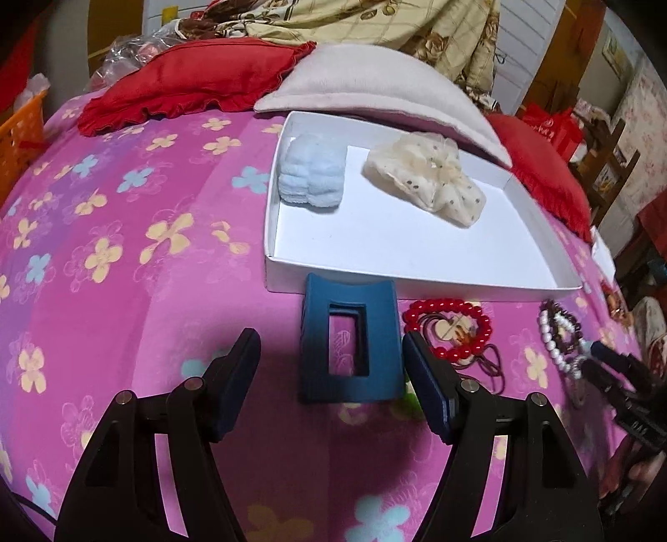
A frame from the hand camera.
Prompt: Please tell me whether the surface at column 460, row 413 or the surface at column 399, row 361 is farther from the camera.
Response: The surface at column 399, row 361.

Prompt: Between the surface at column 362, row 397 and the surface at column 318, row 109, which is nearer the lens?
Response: The surface at column 362, row 397.

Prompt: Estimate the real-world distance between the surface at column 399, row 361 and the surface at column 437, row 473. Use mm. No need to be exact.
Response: 80 millimeters.

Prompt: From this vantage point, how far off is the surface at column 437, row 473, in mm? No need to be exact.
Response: 104 millimeters.

